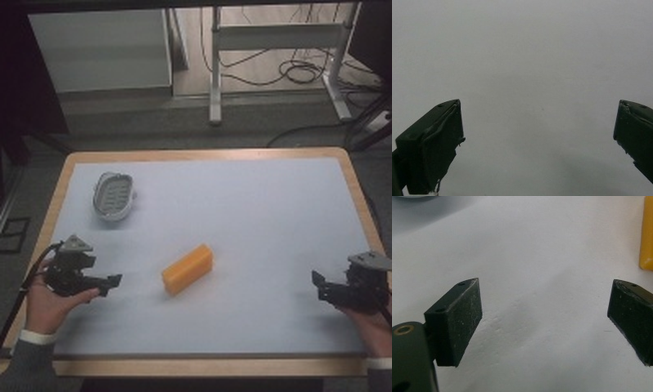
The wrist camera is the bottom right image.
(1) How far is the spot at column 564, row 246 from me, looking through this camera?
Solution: about 16.9 cm
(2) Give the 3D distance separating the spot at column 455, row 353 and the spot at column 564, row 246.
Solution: about 13.5 cm
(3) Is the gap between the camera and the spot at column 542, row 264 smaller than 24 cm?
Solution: yes
